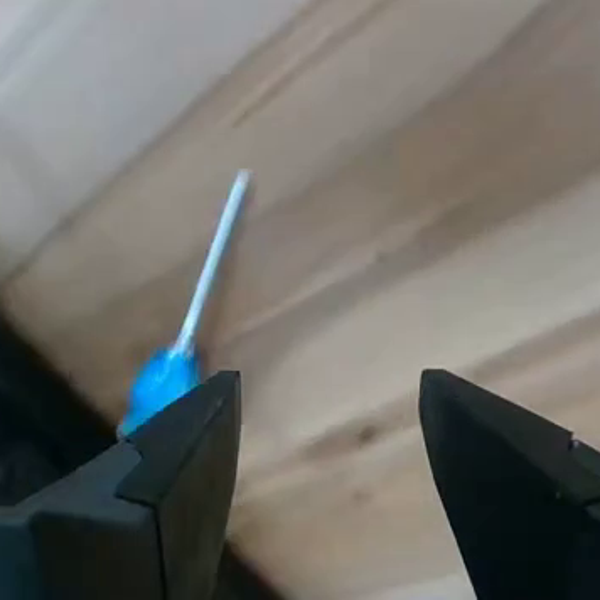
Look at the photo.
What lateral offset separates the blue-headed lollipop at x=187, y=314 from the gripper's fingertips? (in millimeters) Left 40 mm
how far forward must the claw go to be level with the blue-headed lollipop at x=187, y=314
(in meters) About 0.052 m
